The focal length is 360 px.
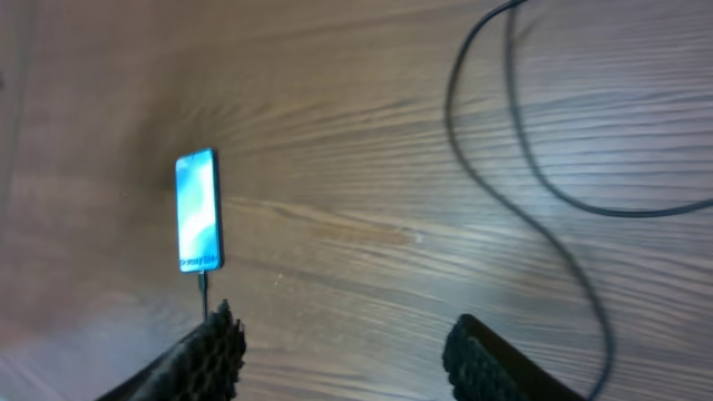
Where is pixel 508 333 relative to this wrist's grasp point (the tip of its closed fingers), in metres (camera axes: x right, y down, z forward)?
(0.134, 0.081, 0.215)

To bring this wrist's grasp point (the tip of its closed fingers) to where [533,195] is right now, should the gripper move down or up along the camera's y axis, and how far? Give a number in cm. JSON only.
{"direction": "up", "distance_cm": 3.8}

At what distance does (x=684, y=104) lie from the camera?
0.270 m

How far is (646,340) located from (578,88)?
0.670 ft

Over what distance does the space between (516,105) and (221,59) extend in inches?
15.17

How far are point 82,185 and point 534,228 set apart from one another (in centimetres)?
69.7

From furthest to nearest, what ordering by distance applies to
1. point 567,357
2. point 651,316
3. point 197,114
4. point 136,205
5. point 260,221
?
point 136,205 → point 197,114 → point 260,221 → point 567,357 → point 651,316

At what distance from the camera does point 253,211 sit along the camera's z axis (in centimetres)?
44.6

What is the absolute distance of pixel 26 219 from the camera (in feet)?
2.293

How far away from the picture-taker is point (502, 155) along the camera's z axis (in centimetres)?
32.4

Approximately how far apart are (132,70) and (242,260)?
0.388 m

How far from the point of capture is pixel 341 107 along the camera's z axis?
40.3 cm

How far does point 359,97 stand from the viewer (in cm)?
39.4

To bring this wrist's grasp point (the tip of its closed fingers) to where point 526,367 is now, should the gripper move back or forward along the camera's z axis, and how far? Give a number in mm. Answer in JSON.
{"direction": "back", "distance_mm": 30}

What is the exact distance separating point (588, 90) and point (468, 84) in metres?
0.099

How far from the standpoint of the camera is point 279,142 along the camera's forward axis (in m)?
0.437

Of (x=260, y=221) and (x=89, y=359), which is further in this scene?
(x=89, y=359)

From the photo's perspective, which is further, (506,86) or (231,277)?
(231,277)

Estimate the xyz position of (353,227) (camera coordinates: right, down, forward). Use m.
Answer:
(0.000, 0.031, 0.383)

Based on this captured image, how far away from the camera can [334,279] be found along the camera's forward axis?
388mm

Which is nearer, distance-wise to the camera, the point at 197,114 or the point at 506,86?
the point at 506,86

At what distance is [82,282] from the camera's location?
23.48 inches

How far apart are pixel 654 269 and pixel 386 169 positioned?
0.768 ft

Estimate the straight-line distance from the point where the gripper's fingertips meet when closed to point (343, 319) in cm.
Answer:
30.0

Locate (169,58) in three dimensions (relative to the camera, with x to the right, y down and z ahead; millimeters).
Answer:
(-278, -213, 544)

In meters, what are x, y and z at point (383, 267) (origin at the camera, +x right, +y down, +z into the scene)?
(0.031, 0.070, 0.365)

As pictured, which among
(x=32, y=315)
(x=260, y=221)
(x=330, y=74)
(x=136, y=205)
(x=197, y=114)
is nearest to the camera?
(x=330, y=74)
